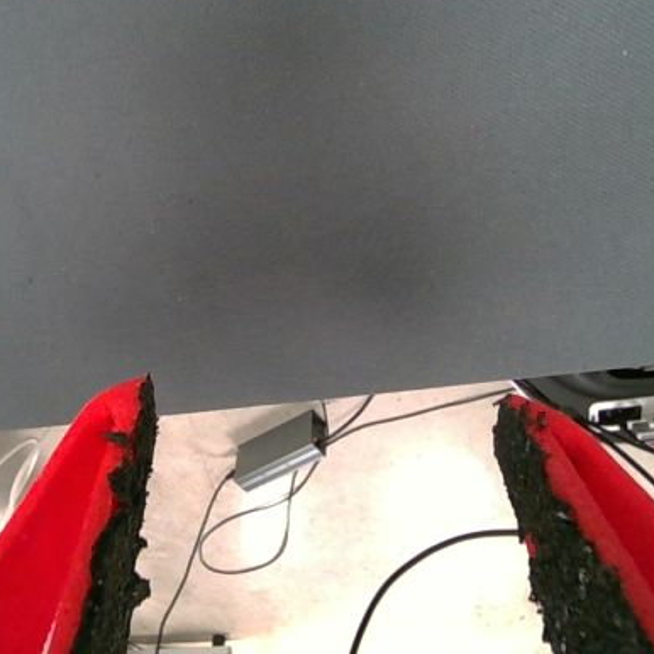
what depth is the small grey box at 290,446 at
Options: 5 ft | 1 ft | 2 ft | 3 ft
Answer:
5 ft
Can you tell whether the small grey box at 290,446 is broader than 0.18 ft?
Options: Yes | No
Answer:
Yes
